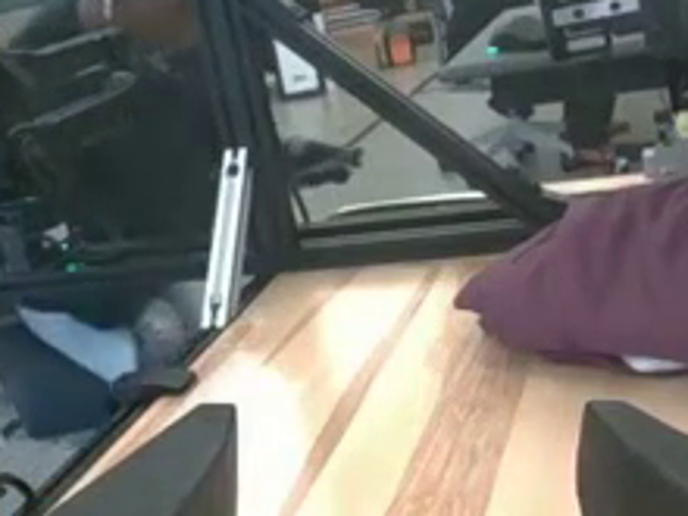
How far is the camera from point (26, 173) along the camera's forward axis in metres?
0.901

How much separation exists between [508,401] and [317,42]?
13.86 inches

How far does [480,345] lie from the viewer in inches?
24.38

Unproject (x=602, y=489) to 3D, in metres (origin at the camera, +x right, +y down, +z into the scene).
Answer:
(0.025, 0.023, 0.100)

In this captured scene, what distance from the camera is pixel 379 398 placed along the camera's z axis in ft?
1.908

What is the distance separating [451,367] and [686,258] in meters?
0.149

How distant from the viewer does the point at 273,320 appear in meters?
0.734

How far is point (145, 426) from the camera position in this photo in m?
0.607

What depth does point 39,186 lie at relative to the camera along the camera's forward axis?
2.982ft

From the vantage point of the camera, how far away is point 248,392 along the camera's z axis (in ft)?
2.041

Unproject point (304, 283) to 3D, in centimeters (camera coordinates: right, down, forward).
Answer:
(-3.1, 2.0, 79.6)

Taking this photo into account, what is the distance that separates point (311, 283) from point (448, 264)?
4.25 inches

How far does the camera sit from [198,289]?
85.8 centimetres

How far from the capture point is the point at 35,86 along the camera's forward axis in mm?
899

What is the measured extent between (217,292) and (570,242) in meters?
0.291

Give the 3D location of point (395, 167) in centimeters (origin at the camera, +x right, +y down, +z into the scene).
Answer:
(4.4, -7.8, 88.5)

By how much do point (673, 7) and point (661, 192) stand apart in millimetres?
106

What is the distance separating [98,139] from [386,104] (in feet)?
0.938
